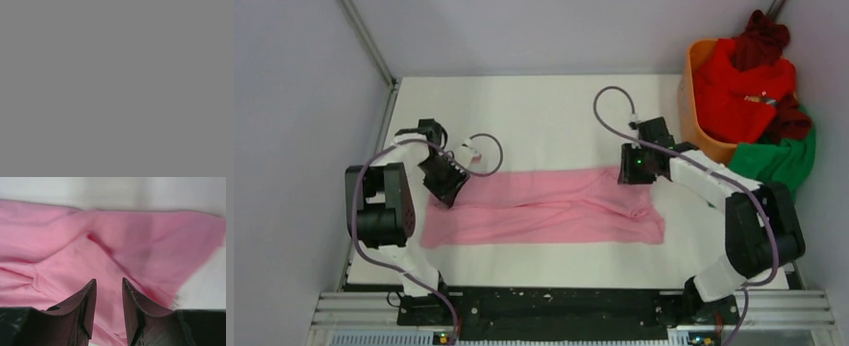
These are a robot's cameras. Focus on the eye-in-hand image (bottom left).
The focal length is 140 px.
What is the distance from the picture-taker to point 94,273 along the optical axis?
0.654 ft

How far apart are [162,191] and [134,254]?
0.07 metres

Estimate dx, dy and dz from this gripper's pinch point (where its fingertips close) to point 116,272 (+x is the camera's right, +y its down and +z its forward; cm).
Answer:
(0.8, -0.6, 4.1)

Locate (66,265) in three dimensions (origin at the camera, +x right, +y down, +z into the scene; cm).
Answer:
(-6.9, 0.4, 20.4)

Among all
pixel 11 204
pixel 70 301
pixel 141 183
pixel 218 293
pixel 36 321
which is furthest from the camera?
pixel 11 204

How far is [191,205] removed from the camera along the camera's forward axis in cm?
14.0

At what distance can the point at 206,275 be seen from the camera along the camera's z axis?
0.16 m

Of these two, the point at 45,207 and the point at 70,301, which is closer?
the point at 70,301

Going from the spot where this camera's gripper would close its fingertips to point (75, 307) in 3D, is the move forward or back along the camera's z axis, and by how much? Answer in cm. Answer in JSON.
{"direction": "back", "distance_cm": 7.5}

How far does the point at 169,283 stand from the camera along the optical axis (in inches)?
6.94

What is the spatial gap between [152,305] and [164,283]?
0.11 metres

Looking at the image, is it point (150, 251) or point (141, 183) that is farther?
point (150, 251)

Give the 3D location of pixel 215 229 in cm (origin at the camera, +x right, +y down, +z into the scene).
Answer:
(10.6, -3.5, 14.2)

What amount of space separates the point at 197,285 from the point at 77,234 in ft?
0.54

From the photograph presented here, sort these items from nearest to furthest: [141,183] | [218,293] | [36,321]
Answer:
[36,321] → [141,183] → [218,293]

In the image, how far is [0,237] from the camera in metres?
0.22

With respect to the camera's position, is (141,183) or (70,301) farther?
(141,183)

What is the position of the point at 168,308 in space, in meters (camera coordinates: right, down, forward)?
(0.076, 0.063, 0.190)

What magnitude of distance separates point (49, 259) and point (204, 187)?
0.21m

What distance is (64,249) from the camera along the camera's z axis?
194 millimetres

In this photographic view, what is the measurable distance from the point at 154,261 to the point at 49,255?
0.494ft

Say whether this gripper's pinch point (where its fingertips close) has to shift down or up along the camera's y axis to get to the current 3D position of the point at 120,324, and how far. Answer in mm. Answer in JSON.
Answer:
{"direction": "down", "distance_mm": 77}

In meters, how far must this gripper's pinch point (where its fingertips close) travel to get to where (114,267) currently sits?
0.04

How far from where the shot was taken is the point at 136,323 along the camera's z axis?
0.251 ft

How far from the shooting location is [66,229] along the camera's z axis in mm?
183

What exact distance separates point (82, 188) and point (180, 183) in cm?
10.6

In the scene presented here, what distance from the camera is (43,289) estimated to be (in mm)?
230
